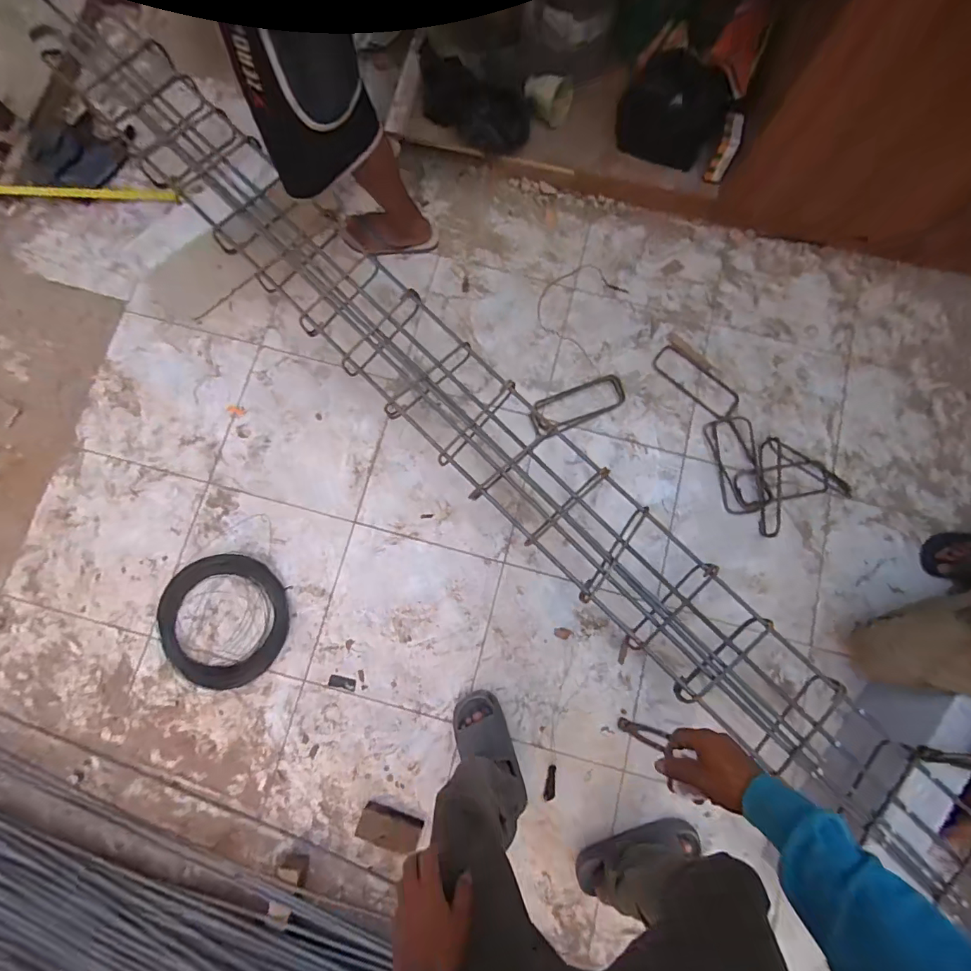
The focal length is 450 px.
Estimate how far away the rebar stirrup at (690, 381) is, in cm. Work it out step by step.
Edge pixels: (658, 351), (736, 414)
Actual size ~ 27.7 cm
Apparent size = sqrt((736 - 658)**2 + (414 - 351)**2) = 100 px
Depth = focal length * actual size / apparent size = 450 * 27.7 / 100 = 124.7 cm
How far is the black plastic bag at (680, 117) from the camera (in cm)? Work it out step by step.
Edge pixels: (695, 54), (634, 157)
Actual size ~ 32.3 cm
Apparent size = sqrt((695 - 634)**2 + (157 - 54)**2) = 120 px
Depth = focal length * actual size / apparent size = 450 * 32.3 / 120 = 121.1 cm
